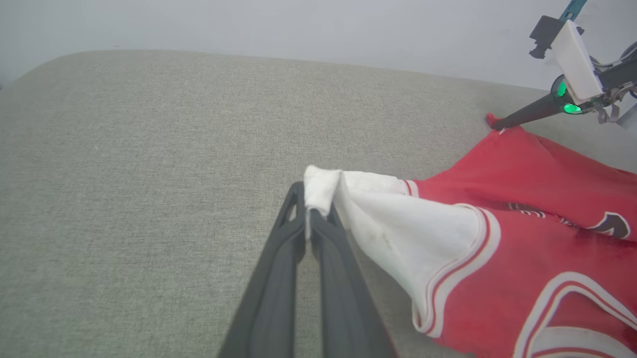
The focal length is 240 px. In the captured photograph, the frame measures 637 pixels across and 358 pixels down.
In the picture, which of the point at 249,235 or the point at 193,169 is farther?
the point at 193,169

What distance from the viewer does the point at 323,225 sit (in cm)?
7.7

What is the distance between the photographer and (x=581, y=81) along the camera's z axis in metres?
0.227

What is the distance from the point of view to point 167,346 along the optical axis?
0.459ft

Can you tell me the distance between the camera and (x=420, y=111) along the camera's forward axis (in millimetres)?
334

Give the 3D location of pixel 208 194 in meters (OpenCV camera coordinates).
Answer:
(-0.091, 0.020, 0.203)

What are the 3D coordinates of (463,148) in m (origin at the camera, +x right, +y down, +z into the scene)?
(0.174, -0.027, 0.289)

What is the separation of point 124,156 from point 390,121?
284 mm

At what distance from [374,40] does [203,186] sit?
0.540 meters

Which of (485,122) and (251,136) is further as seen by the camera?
(485,122)

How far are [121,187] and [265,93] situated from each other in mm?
189

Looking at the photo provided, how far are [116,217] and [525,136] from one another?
452 mm

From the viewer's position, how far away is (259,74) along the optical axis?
13.87 inches

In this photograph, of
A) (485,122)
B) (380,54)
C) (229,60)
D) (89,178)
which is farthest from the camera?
(380,54)

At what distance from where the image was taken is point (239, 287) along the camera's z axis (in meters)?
0.164

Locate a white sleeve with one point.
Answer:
(398, 228)

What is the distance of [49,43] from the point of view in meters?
0.502

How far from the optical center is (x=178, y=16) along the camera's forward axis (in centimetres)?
50.1
